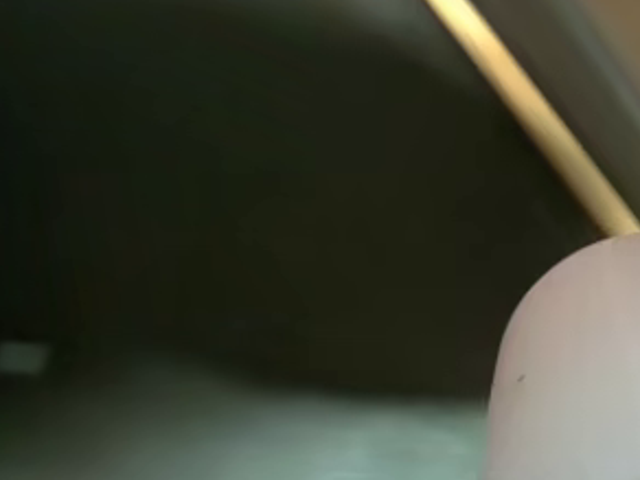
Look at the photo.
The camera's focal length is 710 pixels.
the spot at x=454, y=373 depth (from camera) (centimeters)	16.6
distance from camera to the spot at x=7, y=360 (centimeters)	15.6
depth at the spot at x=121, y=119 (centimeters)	16.2
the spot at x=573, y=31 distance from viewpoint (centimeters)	17.6
